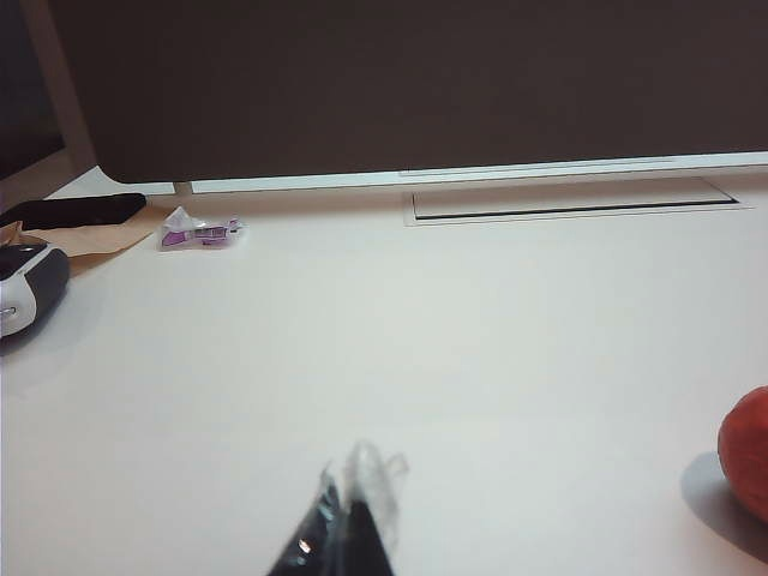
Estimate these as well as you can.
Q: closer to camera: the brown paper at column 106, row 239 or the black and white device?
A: The black and white device.
